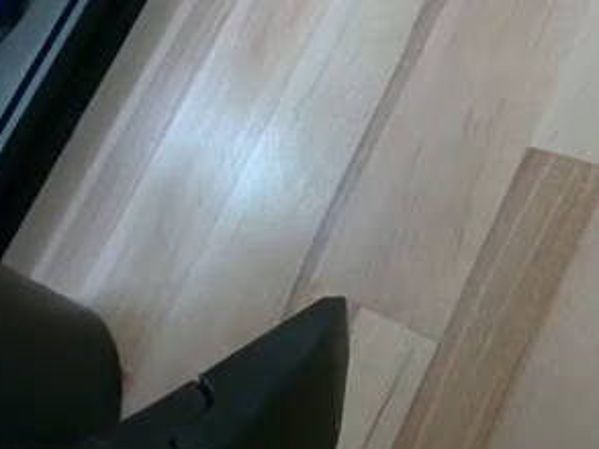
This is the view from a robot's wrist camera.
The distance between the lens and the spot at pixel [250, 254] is 20.1 centimetres.
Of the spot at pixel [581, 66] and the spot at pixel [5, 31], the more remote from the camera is the spot at pixel [5, 31].
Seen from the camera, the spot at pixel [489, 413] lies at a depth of 14.1 centimetres.
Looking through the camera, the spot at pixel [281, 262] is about 19.3 centimetres away.
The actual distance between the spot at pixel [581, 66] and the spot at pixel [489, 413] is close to 8.7 centimetres.
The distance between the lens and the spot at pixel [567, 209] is 14.5 centimetres.
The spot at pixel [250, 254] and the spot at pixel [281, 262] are 1.2 centimetres apart.
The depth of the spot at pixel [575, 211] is 14.4 centimetres.
